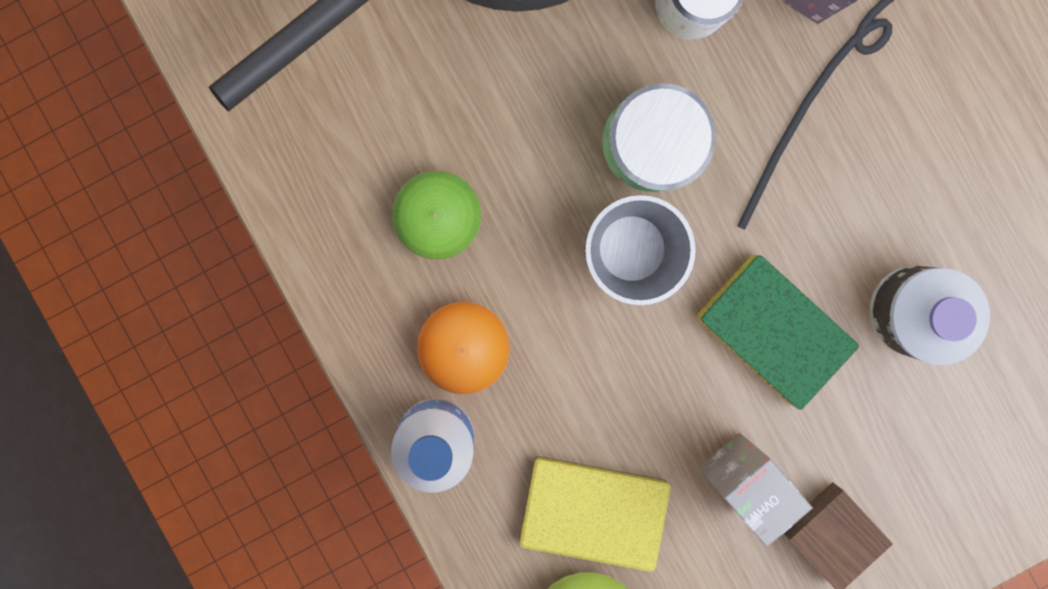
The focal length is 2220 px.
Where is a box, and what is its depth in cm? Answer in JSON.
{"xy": [755, 488], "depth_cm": 147.2}
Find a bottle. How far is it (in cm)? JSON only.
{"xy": [433, 445], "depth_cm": 149.5}
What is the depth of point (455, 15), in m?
1.64
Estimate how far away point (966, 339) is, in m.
1.54
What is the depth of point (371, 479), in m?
2.39
